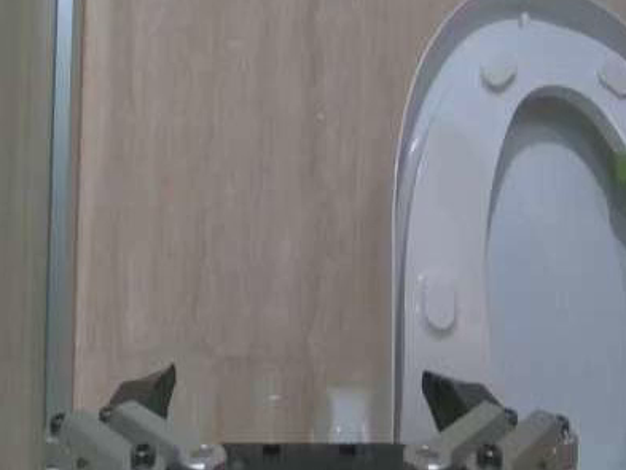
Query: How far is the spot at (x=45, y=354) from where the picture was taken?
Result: Close to 0.752 m.
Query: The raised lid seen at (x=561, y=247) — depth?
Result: 0.591 m, roughly.
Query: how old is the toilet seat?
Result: i can't tell its age from a photo.
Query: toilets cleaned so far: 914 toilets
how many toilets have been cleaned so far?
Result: 914 toilets have been cleaned so far.
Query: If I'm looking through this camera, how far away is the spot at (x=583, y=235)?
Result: It's about 0.594 m away.
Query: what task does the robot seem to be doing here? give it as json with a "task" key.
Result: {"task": "possibly cleaning or handling a toilet seat"}
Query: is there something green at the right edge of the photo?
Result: yes, a bit of something green shows at the right edge.
